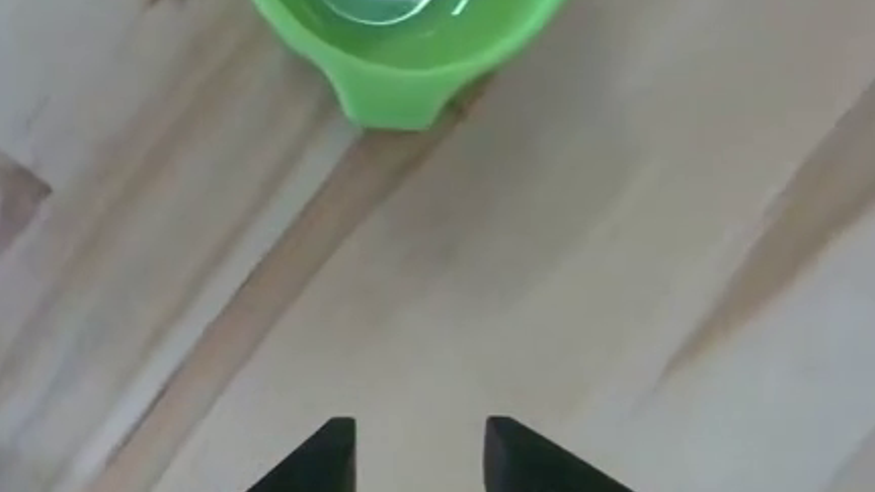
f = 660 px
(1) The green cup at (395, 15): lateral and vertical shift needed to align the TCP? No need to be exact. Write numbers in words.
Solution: left: zero centimetres / up: seven centimetres
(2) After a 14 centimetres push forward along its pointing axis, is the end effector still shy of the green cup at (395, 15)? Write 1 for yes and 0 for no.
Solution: 0
